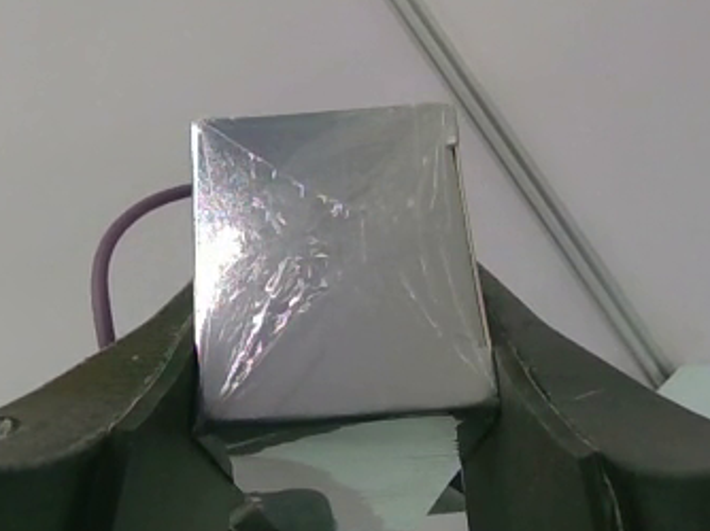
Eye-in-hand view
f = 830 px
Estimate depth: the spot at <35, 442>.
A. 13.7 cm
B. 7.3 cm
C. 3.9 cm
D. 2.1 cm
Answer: B
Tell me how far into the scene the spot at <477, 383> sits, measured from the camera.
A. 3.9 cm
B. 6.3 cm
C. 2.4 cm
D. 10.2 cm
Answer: D
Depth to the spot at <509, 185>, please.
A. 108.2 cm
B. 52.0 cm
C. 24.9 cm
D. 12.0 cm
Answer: A
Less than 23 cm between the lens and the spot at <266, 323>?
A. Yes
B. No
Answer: A
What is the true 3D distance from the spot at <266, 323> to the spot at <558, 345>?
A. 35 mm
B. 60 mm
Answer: A
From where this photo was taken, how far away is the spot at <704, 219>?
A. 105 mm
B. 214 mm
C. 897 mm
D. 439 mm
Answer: C
